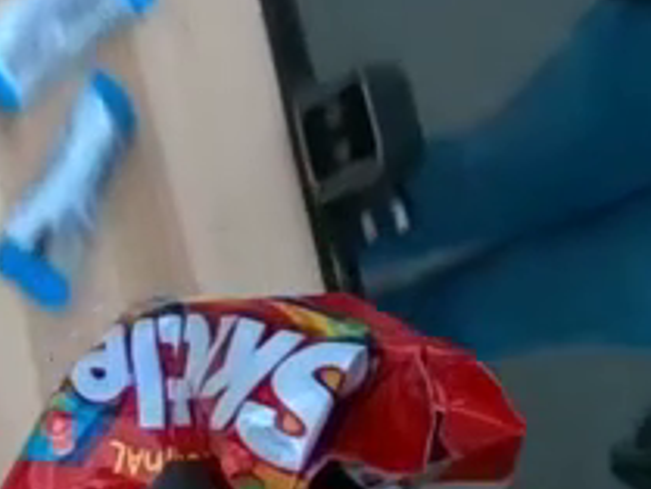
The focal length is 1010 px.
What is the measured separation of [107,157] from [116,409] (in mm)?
280

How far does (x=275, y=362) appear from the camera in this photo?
0.101m

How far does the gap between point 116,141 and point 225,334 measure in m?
0.292

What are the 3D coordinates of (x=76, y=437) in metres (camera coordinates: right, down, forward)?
(-0.030, 0.023, 0.116)

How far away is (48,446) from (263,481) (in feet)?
0.122

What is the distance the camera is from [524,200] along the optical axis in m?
1.148

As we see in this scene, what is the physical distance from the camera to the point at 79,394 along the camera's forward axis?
0.118 metres

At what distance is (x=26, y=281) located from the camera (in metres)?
0.362

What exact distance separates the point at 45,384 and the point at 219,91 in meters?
0.155

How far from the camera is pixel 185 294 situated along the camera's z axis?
408 millimetres

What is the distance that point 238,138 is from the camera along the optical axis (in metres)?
0.445

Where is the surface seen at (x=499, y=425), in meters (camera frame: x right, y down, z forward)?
(0.017, 0.018, 0.105)

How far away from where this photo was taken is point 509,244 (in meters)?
1.168

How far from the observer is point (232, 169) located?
1.438ft

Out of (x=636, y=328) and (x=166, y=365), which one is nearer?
(x=166, y=365)

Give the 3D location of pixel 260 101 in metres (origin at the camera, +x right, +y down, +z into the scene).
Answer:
(-0.031, -0.063, 0.458)

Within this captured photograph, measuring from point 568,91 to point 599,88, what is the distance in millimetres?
39

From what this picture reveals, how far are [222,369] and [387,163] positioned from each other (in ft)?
1.047

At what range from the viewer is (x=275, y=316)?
0.353 ft
